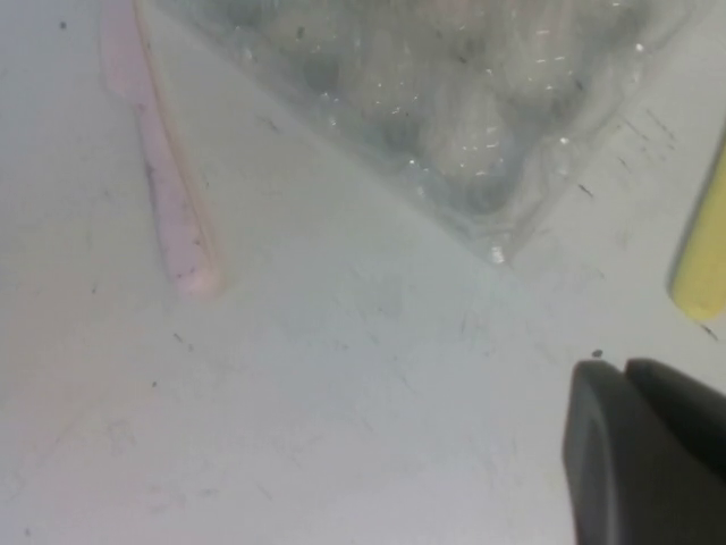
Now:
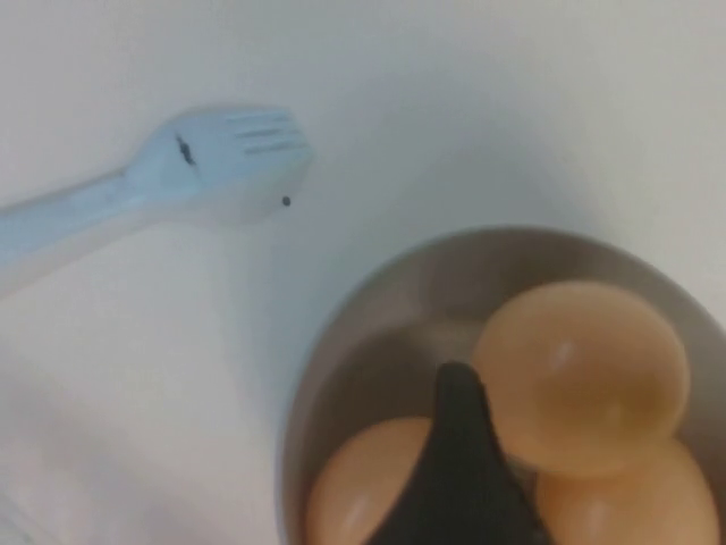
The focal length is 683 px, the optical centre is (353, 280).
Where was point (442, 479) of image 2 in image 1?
on the gripper
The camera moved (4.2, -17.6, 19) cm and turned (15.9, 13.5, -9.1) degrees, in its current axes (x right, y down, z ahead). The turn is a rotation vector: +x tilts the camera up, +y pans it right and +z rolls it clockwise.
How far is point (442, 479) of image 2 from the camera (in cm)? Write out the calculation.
Same point in image 1: it moves with the camera, so can't triangulate
Depth ≈ 7.7 cm
